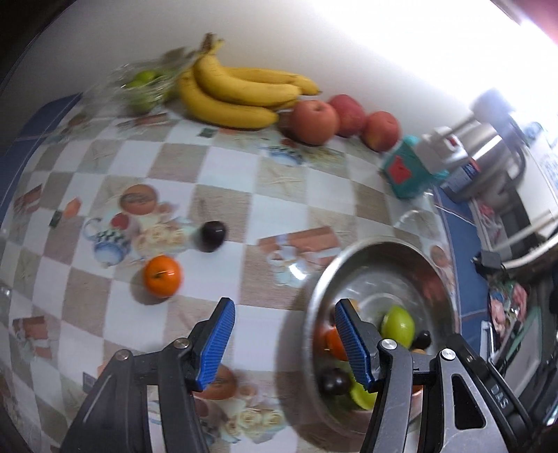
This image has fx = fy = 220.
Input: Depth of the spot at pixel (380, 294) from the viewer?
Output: 0.238 m.
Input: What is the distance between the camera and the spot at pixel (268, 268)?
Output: 0.213 m.
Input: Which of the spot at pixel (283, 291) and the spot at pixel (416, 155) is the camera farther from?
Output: The spot at pixel (416, 155).
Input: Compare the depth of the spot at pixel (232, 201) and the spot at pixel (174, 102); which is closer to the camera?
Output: The spot at pixel (232, 201).
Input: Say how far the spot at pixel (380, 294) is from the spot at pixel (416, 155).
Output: 0.200 m.
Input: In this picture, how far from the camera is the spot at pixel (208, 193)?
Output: 0.224 m.
